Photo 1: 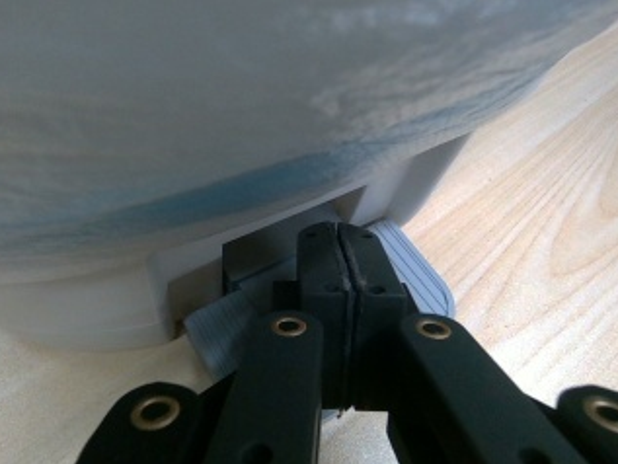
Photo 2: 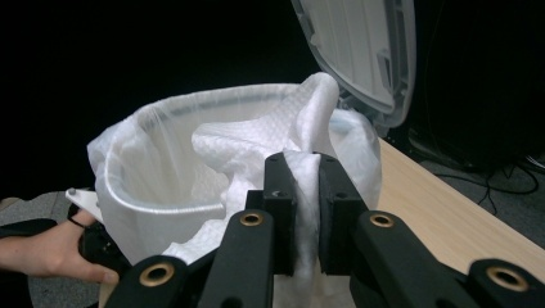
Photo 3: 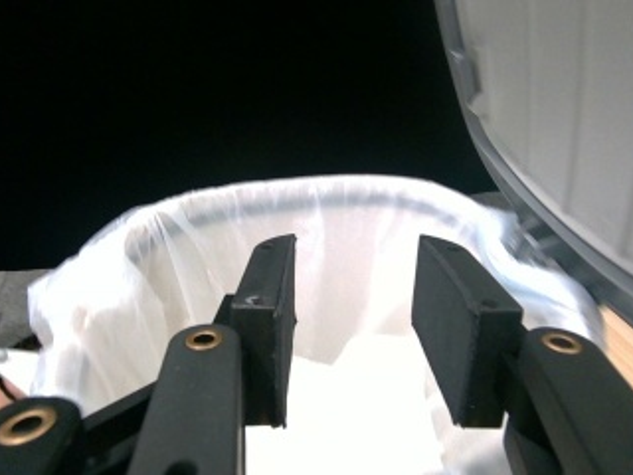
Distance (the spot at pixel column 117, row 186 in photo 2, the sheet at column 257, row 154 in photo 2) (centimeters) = 12
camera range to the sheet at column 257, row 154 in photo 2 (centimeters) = 13
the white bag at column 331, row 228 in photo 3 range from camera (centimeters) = 27
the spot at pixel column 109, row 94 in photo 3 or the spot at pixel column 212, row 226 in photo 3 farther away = spot at pixel column 109, row 94 in photo 3
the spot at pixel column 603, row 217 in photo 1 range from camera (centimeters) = 16
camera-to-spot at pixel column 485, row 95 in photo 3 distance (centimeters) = 22
